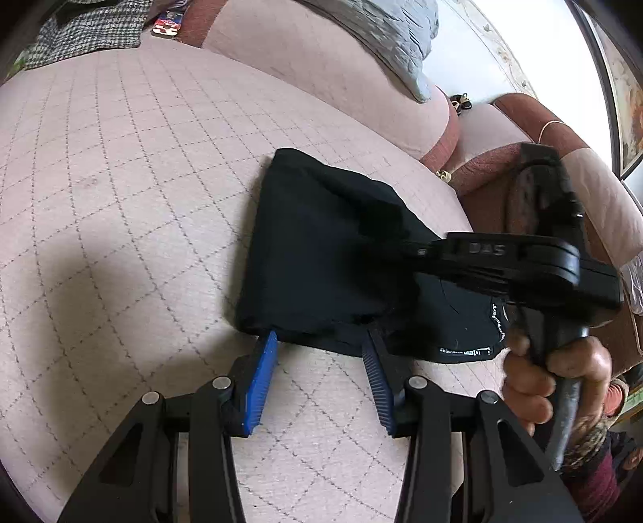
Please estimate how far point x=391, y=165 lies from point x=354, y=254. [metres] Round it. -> Estimated: 0.30 m.
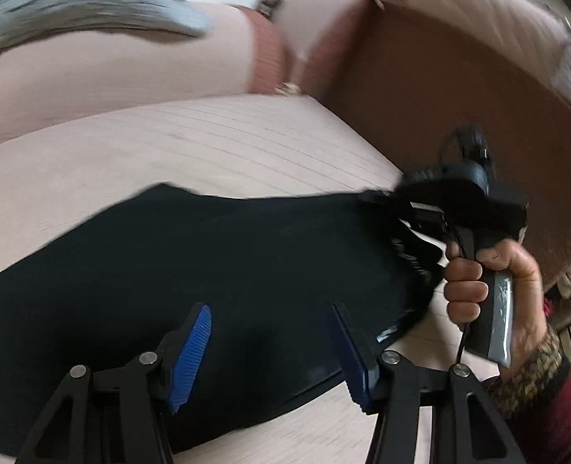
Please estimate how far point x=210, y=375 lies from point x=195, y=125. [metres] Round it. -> Estimated: 0.34 m.
